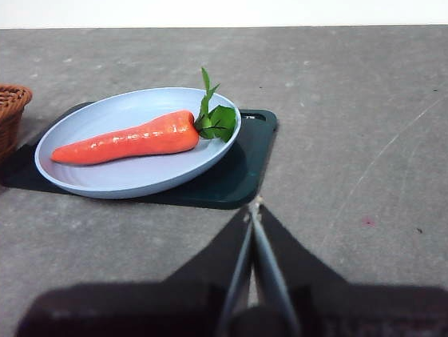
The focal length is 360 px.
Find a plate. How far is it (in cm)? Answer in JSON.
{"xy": [132, 177], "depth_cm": 33.9}
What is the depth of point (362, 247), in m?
0.264
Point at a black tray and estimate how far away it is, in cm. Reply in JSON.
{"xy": [231, 182], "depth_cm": 32.4}
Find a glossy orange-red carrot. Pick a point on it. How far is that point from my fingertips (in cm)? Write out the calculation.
Where the fingertips would meet: pixel (255, 230), depth ≈ 12.3 cm
Glossy orange-red carrot: pixel (171, 133), depth ≈ 34.6 cm
Ahead = object depth - fingertip depth = 34.6 - 12.3 = 22.3 cm
Right of the fingertips ≈ -8.0 cm
Down from the fingertips ≈ -4.0 cm
Distance = sqrt(ahead^2 + right^2 + down^2) = sqrt(22.3^2 + (-8.0)^2 + (-4.0)^2) = 24.0 cm
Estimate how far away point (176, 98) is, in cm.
43.8
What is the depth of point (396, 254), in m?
0.257
